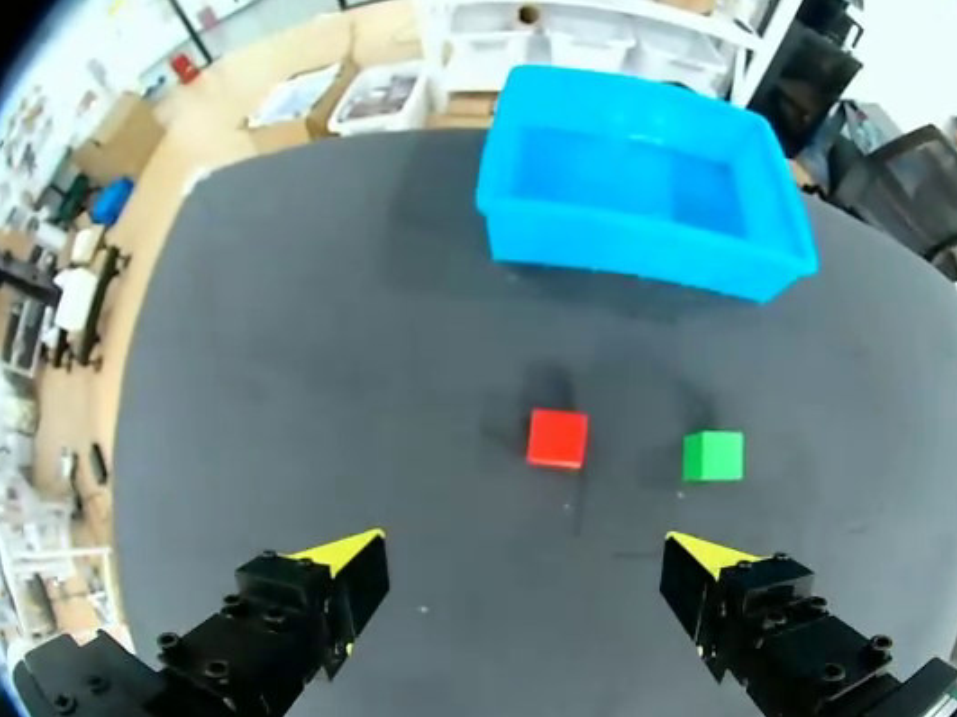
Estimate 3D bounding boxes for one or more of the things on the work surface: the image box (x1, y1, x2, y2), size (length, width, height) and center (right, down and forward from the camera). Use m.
- green cube: [683, 431, 744, 483], [0.032, 0.031, 0.029], [0.146, 0.060, 0.204] m
- blue plastic bin: [476, 67, 818, 303], [0.231, 0.180, 0.071], [0.123, -0.148, 0.241] m

